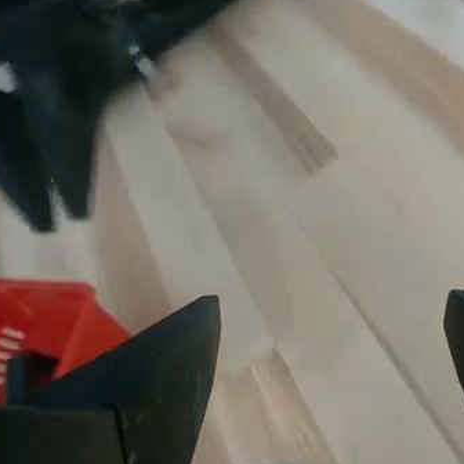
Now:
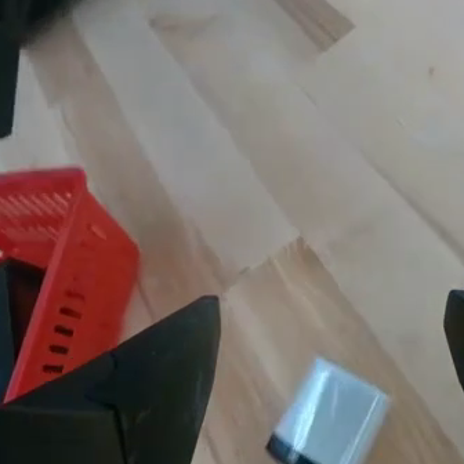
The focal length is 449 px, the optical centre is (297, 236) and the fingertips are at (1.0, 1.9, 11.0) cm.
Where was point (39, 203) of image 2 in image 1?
[55, 308]
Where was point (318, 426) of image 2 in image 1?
out of view
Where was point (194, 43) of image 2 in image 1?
[204, 155]
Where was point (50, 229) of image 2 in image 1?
[63, 330]
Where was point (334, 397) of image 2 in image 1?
out of view
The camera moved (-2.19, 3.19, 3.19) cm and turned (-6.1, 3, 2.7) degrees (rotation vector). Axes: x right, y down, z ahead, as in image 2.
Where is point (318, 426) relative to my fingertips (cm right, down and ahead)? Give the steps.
Match in image 1: out of view, so can't triangulate
Depth ~ 13.6 cm
Right of the camera = (x - centre x) * depth / focal length = (318 - 297) * 13.6 / 449 = 0.6 cm
Down from the camera = (y - centre y) * depth / focal length = (426 - 236) * 13.6 / 449 = 5.8 cm
From the fingertips = (right, down, depth) - fingertips = (0.6, 5.8, 13.6) - (1.0, 1.9, 11.0) = (-0.4, 3.9, 2.6) cm
Would closing now pinch that exact spot? no
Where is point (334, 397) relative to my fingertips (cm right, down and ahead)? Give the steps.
Match in image 1: out of view, so can't triangulate
Depth ~ 13.9 cm
Right of the camera = (x - centre x) * depth / focal length = (334 - 297) * 13.9 / 449 = 1.1 cm
Down from the camera = (y - centre y) * depth / focal length = (397 - 236) * 13.9 / 449 = 5.0 cm
From the fingertips = (right, down, depth) - fingertips = (1.1, 5.0, 13.9) - (1.0, 1.9, 11.0) = (0.1, 3.1, 2.9) cm
Would closing now pinch that exact spot? no
